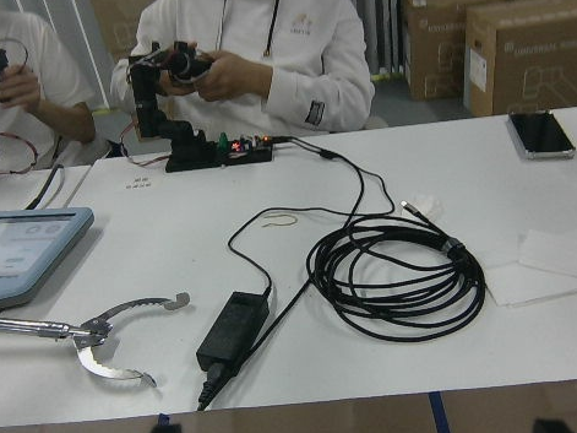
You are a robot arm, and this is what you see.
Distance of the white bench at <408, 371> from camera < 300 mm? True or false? false
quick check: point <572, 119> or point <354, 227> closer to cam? point <354, 227>
